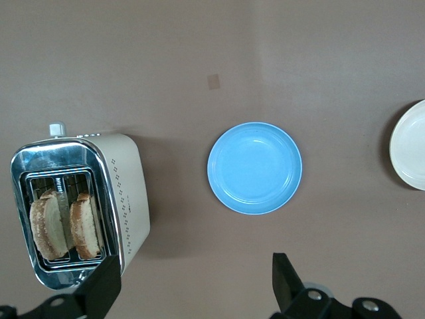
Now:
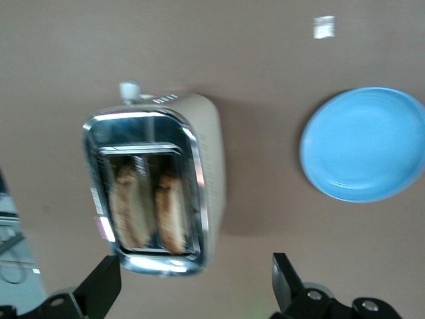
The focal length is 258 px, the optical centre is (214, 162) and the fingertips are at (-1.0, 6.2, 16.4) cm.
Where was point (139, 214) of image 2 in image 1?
[55, 225]
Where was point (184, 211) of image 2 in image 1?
[98, 223]
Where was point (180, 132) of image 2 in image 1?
[91, 156]
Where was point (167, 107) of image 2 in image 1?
[82, 138]
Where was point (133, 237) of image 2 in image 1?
[48, 244]
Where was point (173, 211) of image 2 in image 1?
[83, 218]
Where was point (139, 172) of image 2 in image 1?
[58, 191]
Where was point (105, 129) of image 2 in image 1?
[29, 156]
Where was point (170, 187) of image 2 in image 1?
[83, 200]
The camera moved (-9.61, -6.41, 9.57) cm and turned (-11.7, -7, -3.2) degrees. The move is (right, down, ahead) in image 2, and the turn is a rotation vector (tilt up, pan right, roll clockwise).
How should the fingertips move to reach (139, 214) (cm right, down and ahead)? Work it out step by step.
Match in image 1: (55, 225)
Lens distortion: small
With the camera's turn undone = (55, 225) rotated by (11.7, 7, 3.2) degrees = (97, 162)
Parallax in y = 162 - 214 = -52 px
Pixels from centre = 162 - 162 = 0 px
Depth = (focal length * move down - pixels from centre * move ahead) / parallax = (258 * (-6.41) - 0 * 9.57) / (-52) = (-1653.78 - 0) / (-52) = -1653.78 / (-52) = 31.8 cm
Right of the camera = (x - centre x) * depth / focal length = (139 - 214) * 31.8 / 258 = -9.2 cm
Down from the camera = (y - centre y) * depth / focal length = (214 - 162) * 31.8 / 258 = 6.4 cm
Offset = (right, down, depth) - fingertips = (-9.2, 6.4, 31.8) - (-1.0, 6.2, 16.4) = (-8.2, 0.2, 15.4) cm
Would closing now pinch that exact spot? no
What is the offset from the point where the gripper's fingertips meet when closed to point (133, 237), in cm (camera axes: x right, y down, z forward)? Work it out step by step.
Match in image 1: (48, 244)
Lens distortion: small
With the camera's turn undone = (48, 244) rotated by (11.7, 7, 3.2) degrees = (92, 178)
Parallax in y = 178 - 237 = -59 px
Pixels from centre = 178 - 162 = 16 px
Depth = (focal length * move down - pixels from centre * move ahead) / parallax = (258 * (-6.41) - 16 * 9.57) / (-59) = (-1653.78 - 153.12) / (-59) = -1806.9 / (-59) = 30.6 cm
Right of the camera ≈ -9.7 cm
Down from the camera ≈ 9.0 cm
Offset = (right, down, depth) - fingertips = (-9.7, 9.0, 30.6) - (-1.0, 6.2, 16.4) = (-8.7, 2.8, 14.2) cm
Would closing now pinch that exact spot? no
